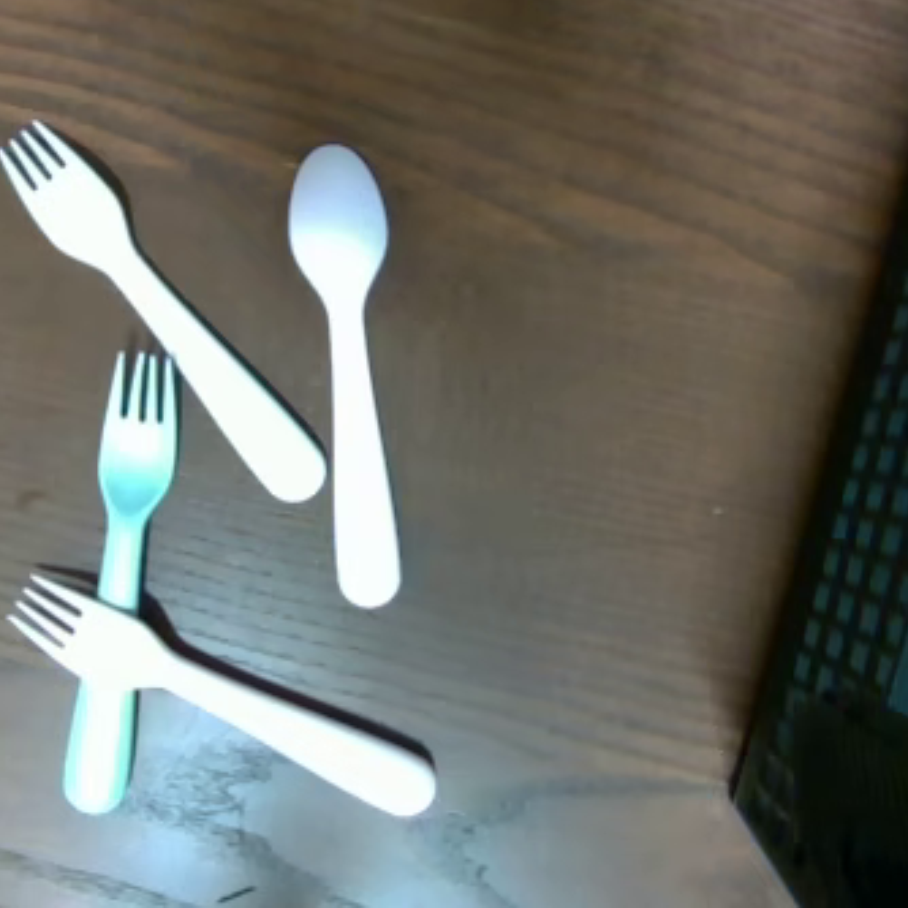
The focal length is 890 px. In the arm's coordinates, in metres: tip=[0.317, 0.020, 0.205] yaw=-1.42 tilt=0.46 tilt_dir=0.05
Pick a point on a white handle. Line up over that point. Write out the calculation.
White handle: at (270, 441)
Where the gripper would land: (329, 518)
Error right in the image ≈ -0.021 m
Error up in the image ≈ 0.026 m
Image right, in the arm's axes = (cos(yaw), sin(yaw)) = (cos(-1.42), sin(-1.42)) = (0.150, -0.989)
Image up, in the arm's axes = (-sin(yaw), cos(yaw)) = (0.989, 0.150)
Move = error right * image right + error up * image up = -0.021 * (0.150, -0.989) + 0.026 * (0.989, 0.150) = (0.023, 0.025) m
New position = tip + move = (0.317, 0.020) + (0.023, 0.025) = (0.340, 0.045) m
Distance to move = sqrt(0.023^2 + 0.025^2) = 0.034 m
Already lined up (within 0.02 m)? 0.034 >= 0.02, so no
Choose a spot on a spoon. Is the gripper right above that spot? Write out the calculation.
Spoon: at (338, 224)
Where the gripper would land: (329, 518)
Error right in the image ≈ 0.001 m
Error up in the image ≈ 0.102 m
Image right, in the arm's axes = (cos(yaw), sin(yaw)) = (cos(-1.42), sin(-1.42)) = (0.150, -0.989)
Image up, in the arm's axes = (-sin(yaw), cos(yaw)) = (0.989, 0.150)
Move = error right * image right + error up * image up = 0.001 * (0.150, -0.989) + 0.102 * (0.989, 0.150) = (0.101, 0.014) m
New position = tip + move = (0.317, 0.020) + (0.101, 0.014) = (0.418, 0.034) m
Distance to move = sqrt(0.101^2 + 0.014^2) = 0.102 m
Lined up (within 0.02 m)? 0.102 >= 0.02, so no
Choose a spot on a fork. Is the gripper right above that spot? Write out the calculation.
Fork: at (72, 202)
Where the gripper would land: (329, 518)
Error right in the image ≈ -0.089 m
Error up in the image ≈ 0.108 m
Image right, in the arm's axes = (cos(yaw), sin(yaw)) = (cos(-1.42), sin(-1.42)) = (0.150, -0.989)
Image up, in the arm's axes = (-sin(yaw), cos(yaw)) = (0.989, 0.150)
Move = error right * image right + error up * image up = -0.089 * (0.150, -0.989) + 0.108 * (0.989, 0.150) = (0.093, 0.104) m
New position = tip + move = (0.317, 0.020) + (0.093, 0.104) = (0.410, 0.124) m
Distance to move = sqrt(0.093^2 + 0.104^2) = 0.140 m
Lined up (within 0.02 m)? 0.140 >= 0.02, so no
